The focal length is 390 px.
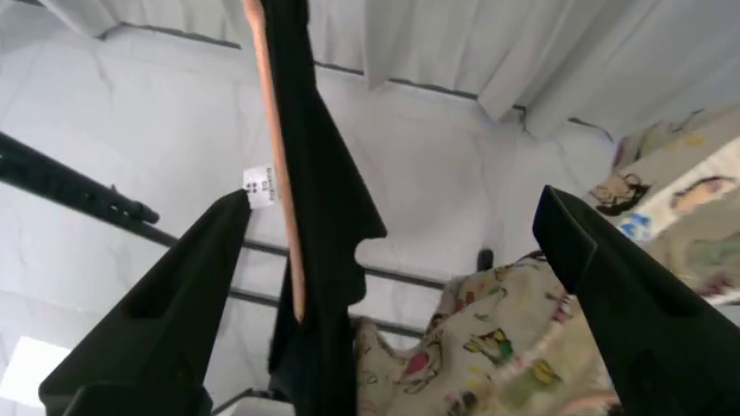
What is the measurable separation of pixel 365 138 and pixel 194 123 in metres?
0.552

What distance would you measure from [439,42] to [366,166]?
1.382ft

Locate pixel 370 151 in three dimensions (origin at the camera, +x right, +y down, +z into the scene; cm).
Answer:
(-0.1, -17.8, 122.7)

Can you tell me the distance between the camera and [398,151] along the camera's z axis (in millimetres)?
1228

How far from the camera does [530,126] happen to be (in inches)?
47.80

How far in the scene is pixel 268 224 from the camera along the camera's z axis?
1.152 m

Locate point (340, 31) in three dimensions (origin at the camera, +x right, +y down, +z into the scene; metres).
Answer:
(-0.090, -0.531, 1.152)

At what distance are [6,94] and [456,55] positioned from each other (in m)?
1.454

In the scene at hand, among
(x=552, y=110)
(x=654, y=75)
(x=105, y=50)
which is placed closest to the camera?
(x=654, y=75)

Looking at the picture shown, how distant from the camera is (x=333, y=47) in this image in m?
1.214

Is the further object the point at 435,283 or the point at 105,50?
the point at 105,50

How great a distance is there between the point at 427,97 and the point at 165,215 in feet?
2.976

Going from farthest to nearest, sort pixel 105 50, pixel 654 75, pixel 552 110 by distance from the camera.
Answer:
pixel 105 50 > pixel 552 110 > pixel 654 75

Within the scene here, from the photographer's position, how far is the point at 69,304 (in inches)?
41.92

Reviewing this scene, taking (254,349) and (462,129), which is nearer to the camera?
(254,349)

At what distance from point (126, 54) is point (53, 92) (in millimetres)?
265

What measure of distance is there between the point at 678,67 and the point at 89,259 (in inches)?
64.75

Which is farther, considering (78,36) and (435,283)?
(78,36)

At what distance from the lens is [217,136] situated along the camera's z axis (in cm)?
122.0

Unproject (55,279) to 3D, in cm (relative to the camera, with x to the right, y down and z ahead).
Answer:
(-91.0, 20.7, 108.1)

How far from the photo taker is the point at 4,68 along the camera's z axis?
124.6cm

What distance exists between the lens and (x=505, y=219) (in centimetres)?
115.6

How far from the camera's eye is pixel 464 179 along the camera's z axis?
119.3cm
